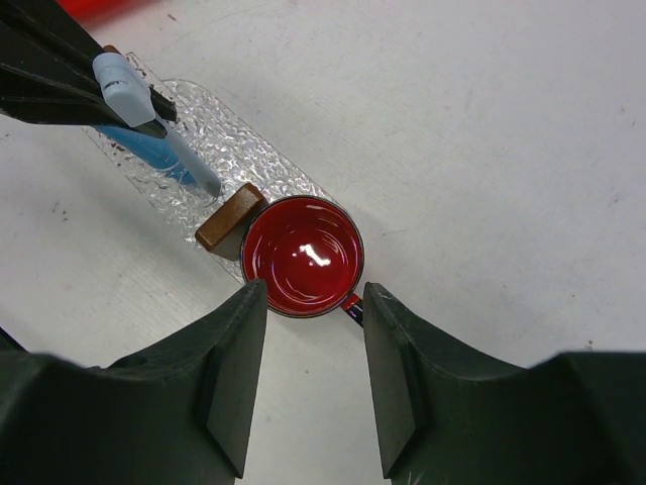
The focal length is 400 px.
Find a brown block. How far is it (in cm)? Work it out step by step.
Location: (220, 234)
Edge pixels: (210, 251), (264, 197)
Size in pixels = √((264 - 210)² + (251 - 197)²) = 76 px
True size ≈ 5.6 cm
Depth = focal length × true size / size in pixels = 400 × 5.6 / 76 = 29.5 cm
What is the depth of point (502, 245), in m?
0.368
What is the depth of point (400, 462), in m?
0.083
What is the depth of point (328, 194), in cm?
38.1
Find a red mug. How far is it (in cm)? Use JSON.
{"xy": [301, 245], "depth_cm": 35.6}
